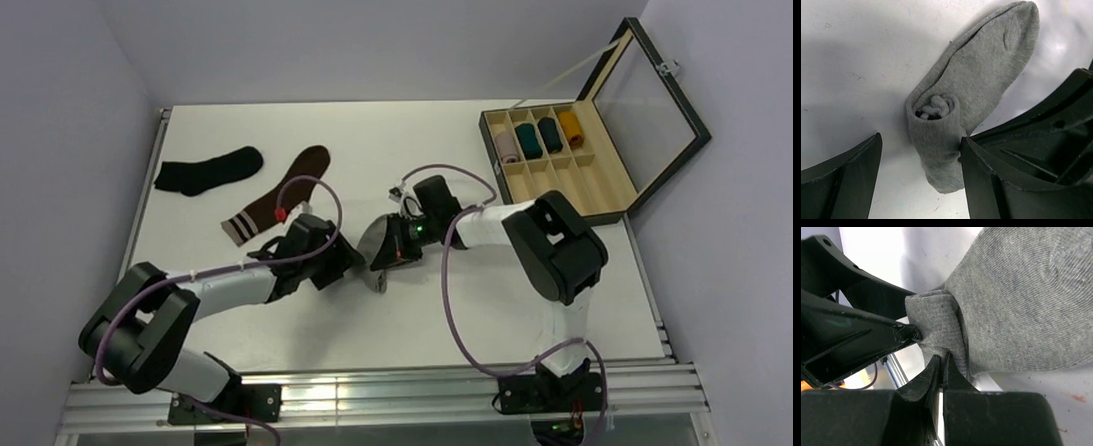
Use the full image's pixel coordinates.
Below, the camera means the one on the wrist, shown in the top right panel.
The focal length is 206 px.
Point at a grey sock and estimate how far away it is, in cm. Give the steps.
Pixel: (982, 78)
Edge pixels: (922, 167), (1005, 6)
Apparent span = sqrt((1005 - 922)**2 + (167 - 6)**2) = 181 px
Actual span ~ 15.5 cm
Distance = focal length * actual span / apparent span = 206 * 15.5 / 181 = 17.6 cm
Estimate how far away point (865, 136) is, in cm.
14.6
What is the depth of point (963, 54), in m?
0.163
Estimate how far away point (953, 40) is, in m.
0.161
